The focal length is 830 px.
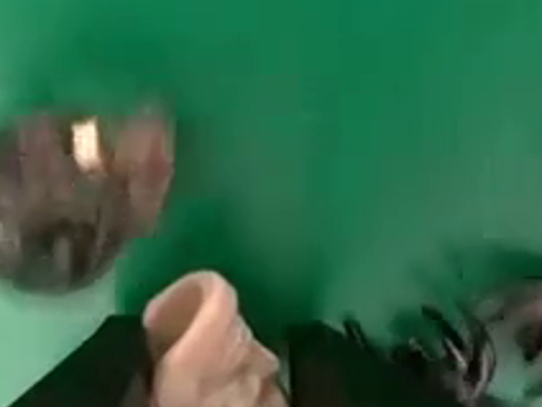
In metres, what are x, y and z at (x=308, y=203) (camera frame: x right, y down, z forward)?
(0.003, 0.000, 0.087)

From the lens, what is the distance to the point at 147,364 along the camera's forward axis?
0.091 meters

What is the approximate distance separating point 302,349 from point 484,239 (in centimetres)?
2.3

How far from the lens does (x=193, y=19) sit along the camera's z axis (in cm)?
7.8

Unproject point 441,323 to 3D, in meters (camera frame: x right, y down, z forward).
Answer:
(0.018, 0.013, 0.092)

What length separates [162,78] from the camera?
82 mm

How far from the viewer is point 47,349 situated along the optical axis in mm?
100

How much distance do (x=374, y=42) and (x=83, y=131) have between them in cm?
3.0

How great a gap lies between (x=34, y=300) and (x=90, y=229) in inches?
0.59

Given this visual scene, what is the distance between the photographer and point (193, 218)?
8.9 centimetres

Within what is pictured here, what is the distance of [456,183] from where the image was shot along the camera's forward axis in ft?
0.280

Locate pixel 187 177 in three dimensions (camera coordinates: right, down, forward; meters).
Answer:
(-0.009, -0.003, 0.087)

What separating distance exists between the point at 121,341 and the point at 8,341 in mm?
18

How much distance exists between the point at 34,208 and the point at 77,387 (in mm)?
20

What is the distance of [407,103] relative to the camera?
0.082m

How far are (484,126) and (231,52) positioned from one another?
0.025 metres

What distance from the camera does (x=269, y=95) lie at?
3.22 inches

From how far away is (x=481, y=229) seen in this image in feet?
0.289
